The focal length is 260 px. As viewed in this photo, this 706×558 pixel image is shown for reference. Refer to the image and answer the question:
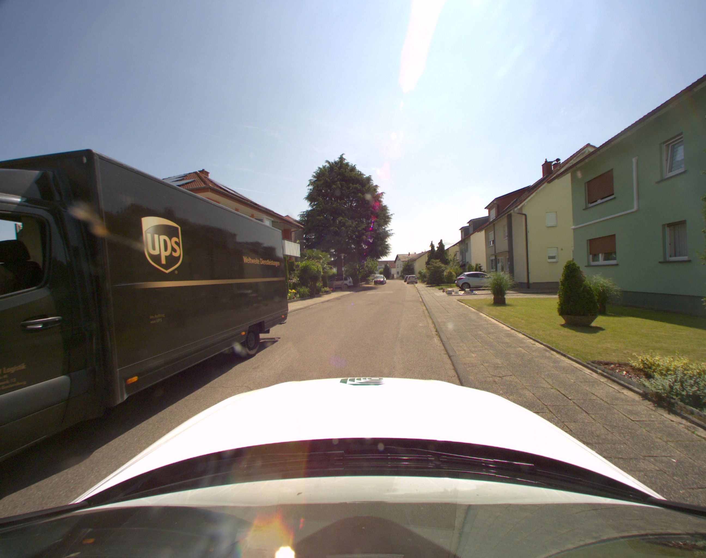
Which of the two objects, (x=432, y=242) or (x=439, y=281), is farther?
(x=432, y=242)

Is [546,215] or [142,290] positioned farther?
[546,215]

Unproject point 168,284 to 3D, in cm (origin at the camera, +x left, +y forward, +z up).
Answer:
(232, 323, -9)

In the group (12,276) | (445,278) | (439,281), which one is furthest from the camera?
(439,281)

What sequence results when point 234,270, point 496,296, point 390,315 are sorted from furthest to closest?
point 496,296 > point 390,315 > point 234,270

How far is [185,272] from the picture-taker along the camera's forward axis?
11.6 feet

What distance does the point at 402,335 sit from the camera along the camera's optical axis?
6.83 meters

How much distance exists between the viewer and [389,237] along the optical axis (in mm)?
38138

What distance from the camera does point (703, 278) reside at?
100.0 inches

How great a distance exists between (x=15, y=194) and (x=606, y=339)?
28.3 feet

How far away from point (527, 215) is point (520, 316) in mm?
15373

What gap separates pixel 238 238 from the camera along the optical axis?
16.0 feet

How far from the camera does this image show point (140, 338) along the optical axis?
2.83 m

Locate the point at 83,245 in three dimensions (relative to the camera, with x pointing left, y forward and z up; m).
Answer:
(2.91, 2.80, 0.33)

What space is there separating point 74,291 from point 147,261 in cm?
72

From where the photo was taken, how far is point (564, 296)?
6920 millimetres

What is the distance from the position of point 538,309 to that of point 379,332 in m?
6.33

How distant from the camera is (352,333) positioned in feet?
23.7

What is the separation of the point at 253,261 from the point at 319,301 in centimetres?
1260

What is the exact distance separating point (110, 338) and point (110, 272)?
0.66 meters

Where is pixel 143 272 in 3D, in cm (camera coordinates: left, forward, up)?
(238, 293, 5)

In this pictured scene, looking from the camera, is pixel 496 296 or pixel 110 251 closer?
pixel 110 251

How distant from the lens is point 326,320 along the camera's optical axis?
9.60m
